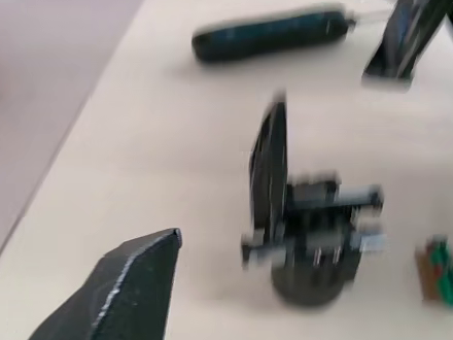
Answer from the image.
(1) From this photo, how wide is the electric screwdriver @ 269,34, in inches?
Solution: 1.4 in
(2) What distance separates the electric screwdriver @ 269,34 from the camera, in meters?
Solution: 0.412 m
